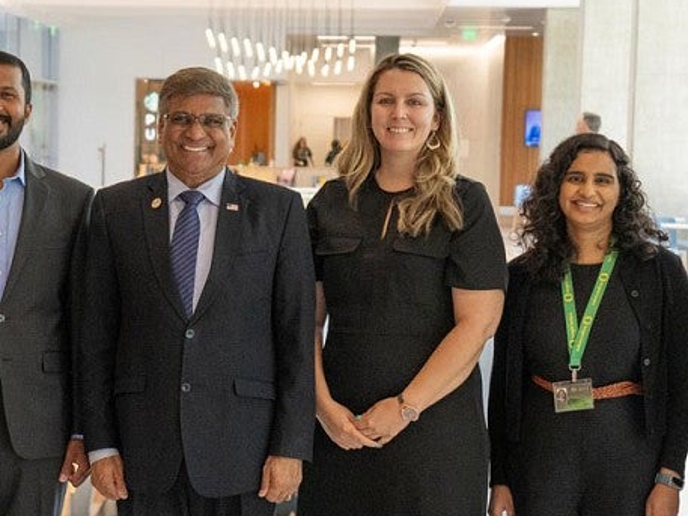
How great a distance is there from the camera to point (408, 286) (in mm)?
4141

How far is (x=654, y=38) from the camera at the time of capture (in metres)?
22.5

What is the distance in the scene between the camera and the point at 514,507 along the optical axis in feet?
14.2

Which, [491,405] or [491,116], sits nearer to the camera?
[491,405]

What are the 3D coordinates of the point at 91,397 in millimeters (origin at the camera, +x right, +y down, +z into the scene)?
(-580, 320, 4138)

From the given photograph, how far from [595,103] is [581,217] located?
23537 mm

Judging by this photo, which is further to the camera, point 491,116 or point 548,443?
point 491,116

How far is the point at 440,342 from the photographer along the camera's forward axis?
4151mm

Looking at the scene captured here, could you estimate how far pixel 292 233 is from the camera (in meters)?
4.12

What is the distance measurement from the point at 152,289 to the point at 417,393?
64cm

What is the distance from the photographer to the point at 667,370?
13.8 ft

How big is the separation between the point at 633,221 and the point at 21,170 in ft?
4.60

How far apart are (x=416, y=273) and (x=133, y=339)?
2.15ft

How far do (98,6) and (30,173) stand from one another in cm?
3107

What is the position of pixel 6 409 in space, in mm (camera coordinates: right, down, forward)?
(-773, 347, 4116)

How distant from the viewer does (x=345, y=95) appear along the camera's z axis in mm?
45325

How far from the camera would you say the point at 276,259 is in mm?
4111

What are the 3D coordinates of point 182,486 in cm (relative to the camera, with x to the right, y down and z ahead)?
(-37, 52, 413)

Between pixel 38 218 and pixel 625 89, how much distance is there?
24060mm

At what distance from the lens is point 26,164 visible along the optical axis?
4.21 meters
